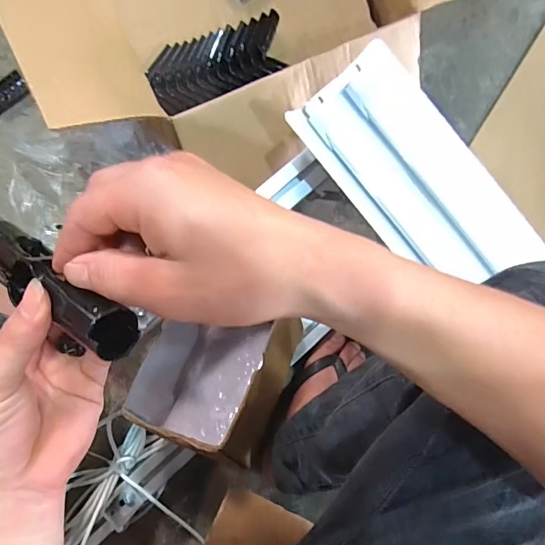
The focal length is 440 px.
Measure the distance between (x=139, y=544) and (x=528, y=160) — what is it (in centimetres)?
80.6

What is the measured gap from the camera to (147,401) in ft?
1.65

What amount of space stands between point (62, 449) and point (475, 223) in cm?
44.0

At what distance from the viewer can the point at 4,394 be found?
20.2 cm

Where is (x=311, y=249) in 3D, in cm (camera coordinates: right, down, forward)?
(1.4, -0.8, 18.5)

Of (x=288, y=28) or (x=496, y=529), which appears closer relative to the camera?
(x=496, y=529)

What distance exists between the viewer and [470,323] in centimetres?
19.1

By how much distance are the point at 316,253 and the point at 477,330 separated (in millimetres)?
74

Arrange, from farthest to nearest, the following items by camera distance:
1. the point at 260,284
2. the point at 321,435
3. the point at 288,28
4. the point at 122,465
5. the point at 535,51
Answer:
1. the point at 535,51
2. the point at 288,28
3. the point at 122,465
4. the point at 321,435
5. the point at 260,284

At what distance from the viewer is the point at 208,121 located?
53.3cm

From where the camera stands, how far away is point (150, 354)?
0.50 metres

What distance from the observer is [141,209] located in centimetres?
17.7

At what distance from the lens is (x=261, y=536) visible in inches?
18.76

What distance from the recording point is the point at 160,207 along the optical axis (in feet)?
0.57

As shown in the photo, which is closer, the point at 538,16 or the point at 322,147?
the point at 322,147

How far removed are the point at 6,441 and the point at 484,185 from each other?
482 millimetres

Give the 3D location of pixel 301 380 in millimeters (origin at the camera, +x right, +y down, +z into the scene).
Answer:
(36, 155, 605)

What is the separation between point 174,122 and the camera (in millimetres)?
518

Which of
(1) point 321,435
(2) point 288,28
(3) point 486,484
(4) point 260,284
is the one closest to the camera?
(4) point 260,284

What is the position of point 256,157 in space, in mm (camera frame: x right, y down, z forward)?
(-26, -139, 577)

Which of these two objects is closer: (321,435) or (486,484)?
(486,484)

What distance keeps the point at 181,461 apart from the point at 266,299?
46.0 centimetres

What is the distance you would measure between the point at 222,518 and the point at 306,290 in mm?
401
